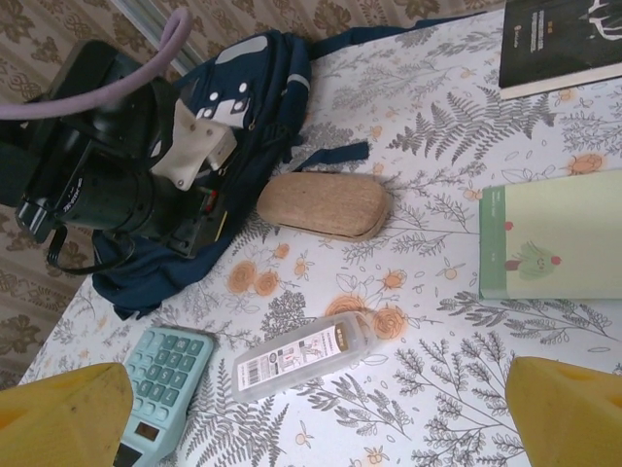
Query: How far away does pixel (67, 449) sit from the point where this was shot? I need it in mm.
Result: About 72 mm
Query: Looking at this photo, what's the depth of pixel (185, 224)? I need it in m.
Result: About 0.347 m
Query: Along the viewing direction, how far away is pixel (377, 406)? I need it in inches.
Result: About 11.1 in
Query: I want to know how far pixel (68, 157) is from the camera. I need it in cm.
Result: About 24.5 cm
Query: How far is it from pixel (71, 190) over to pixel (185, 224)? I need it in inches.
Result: About 4.3 in
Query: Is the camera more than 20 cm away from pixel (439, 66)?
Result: Yes
